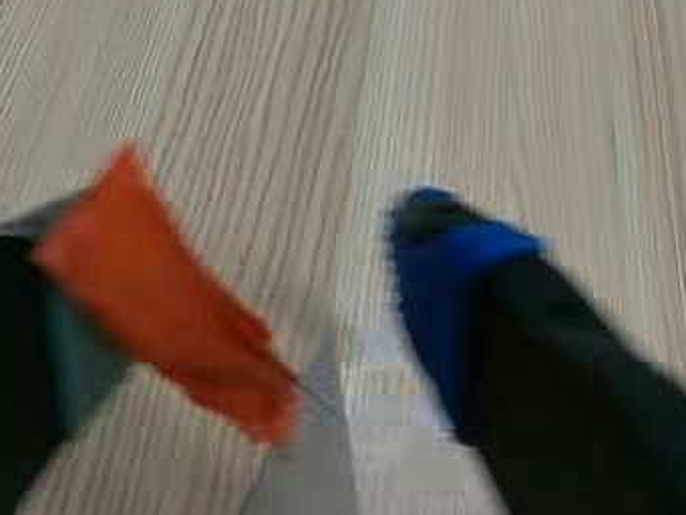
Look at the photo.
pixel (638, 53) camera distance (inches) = 17
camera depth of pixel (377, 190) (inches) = 13
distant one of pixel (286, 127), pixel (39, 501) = pixel (286, 127)
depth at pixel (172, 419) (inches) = 10
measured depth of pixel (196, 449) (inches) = 10
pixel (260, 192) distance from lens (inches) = 12
